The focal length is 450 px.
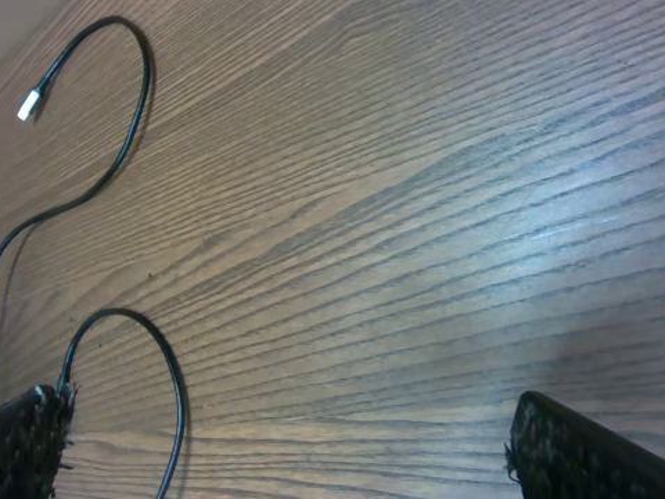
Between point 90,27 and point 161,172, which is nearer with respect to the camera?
point 161,172

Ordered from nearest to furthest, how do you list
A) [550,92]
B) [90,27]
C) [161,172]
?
[550,92], [161,172], [90,27]

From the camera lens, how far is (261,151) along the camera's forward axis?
27.9cm

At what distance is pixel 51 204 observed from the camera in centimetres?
37.6

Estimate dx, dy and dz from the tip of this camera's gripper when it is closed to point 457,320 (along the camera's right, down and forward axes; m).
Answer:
(0.067, 0.000, 0.127)

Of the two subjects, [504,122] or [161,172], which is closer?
[504,122]

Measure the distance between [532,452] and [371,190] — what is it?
0.558 feet

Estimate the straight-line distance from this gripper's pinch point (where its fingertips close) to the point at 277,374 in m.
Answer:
0.175

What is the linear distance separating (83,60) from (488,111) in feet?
1.110

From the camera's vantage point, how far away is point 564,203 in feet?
0.671

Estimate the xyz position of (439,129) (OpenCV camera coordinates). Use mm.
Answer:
(53, -60, 230)

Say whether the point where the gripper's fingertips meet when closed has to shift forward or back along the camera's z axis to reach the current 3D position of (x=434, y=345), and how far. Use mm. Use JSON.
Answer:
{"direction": "forward", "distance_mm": 131}

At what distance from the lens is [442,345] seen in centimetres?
22.4

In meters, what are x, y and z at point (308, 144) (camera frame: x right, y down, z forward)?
(-0.015, -0.061, 0.264)

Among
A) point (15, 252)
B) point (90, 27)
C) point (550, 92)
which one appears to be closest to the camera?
point (550, 92)

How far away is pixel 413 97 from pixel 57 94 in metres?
0.329

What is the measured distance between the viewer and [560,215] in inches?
8.07

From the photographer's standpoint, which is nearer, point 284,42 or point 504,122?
point 504,122

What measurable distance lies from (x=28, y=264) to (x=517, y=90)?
41.2 centimetres

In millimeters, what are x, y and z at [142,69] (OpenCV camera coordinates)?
(-147, -138, 334)

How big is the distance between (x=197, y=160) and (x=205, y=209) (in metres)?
0.036

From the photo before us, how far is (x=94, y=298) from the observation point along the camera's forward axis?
1.123ft

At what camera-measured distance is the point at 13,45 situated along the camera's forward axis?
1.376 ft

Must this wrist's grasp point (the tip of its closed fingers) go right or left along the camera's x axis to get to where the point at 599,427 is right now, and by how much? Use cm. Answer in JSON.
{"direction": "right", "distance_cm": 5.3}

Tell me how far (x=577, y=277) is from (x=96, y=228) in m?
0.330

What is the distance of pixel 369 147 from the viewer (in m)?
0.246

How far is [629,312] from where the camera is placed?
0.192 m
